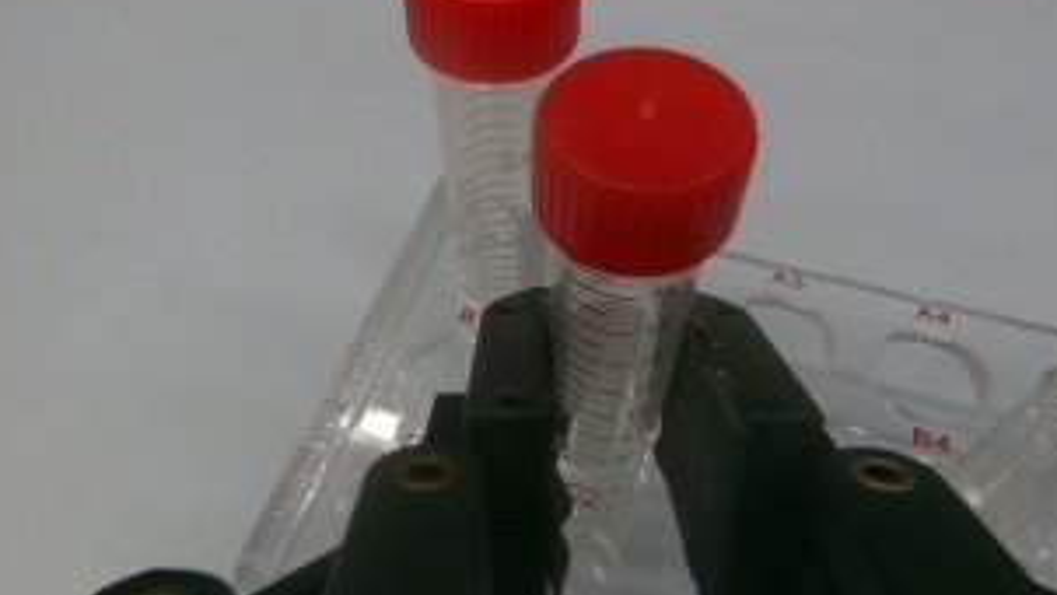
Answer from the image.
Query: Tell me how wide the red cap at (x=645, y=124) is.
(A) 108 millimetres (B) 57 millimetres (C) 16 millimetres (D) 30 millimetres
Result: (C) 16 millimetres
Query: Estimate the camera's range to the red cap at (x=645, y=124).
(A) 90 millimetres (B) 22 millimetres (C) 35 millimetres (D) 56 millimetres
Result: (D) 56 millimetres
